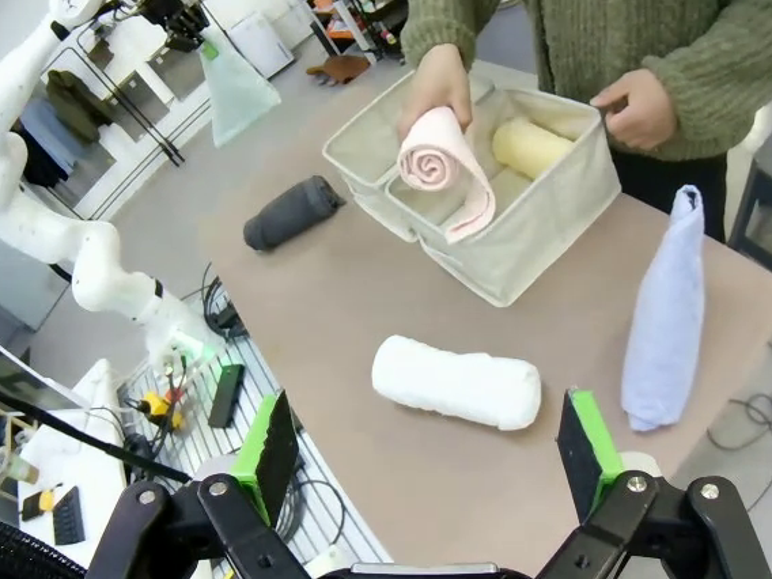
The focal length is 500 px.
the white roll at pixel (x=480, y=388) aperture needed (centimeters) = 7.6
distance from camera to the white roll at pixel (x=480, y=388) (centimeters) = 55.5
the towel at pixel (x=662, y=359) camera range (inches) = 18.9
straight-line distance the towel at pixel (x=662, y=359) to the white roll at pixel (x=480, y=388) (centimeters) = 20.8
